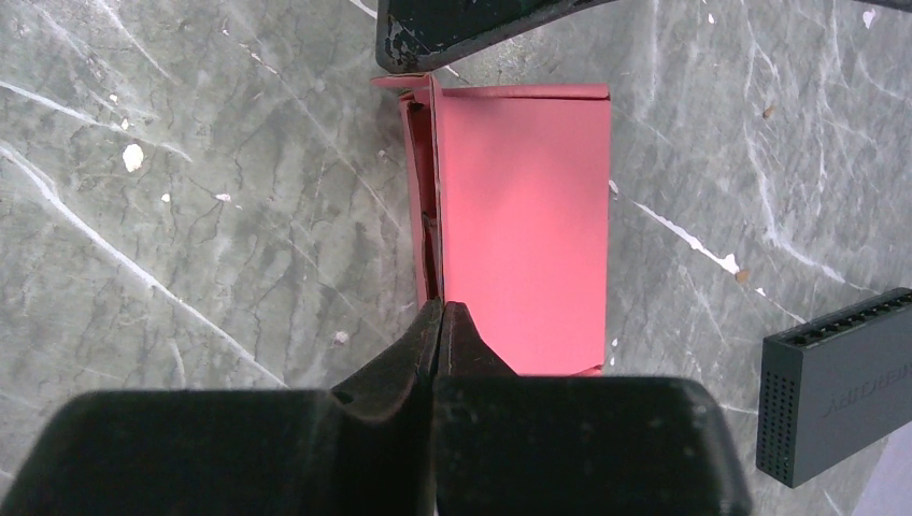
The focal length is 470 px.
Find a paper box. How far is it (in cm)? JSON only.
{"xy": [504, 142], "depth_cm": 16.3}
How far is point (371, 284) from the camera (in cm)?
19.0
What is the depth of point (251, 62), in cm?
15.9
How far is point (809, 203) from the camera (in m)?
0.297
